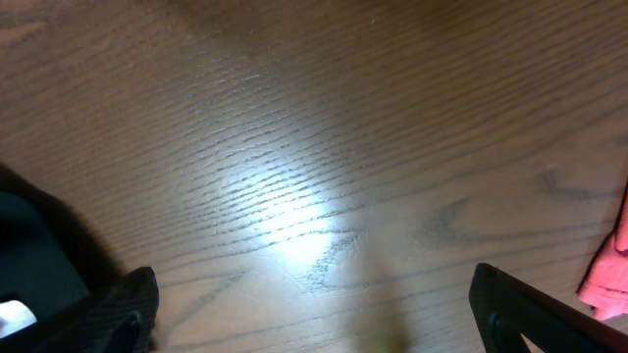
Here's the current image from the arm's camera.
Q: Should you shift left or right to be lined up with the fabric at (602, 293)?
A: Going by the photo, right.
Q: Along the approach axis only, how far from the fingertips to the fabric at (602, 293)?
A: Approximately 0.113 m.
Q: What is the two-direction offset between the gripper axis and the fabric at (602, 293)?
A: Move 0.223 m right and 0.112 m down.
